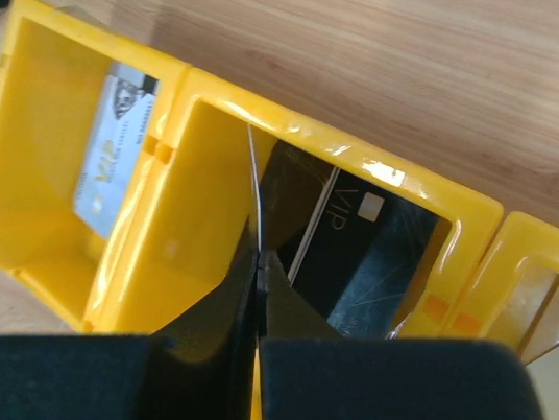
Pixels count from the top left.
<question>Camera-wise, the surface at [92, 152] or the surface at [481, 116], which is closer? Return JSON.</question>
<answer>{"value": "surface at [481, 116]"}</answer>
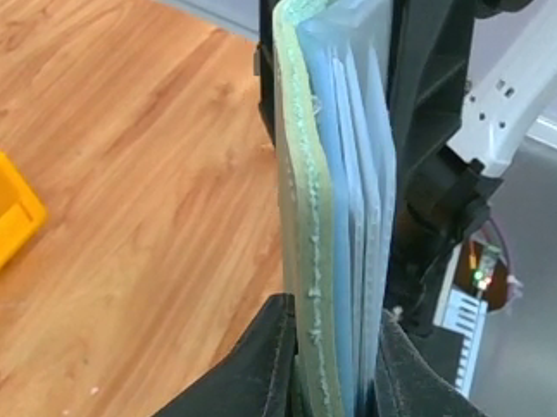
<question>Camera-wise, the surface at [406, 11] or the surface at [197, 329], which is closer? Return JSON.</question>
<answer>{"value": "surface at [406, 11]"}</answer>
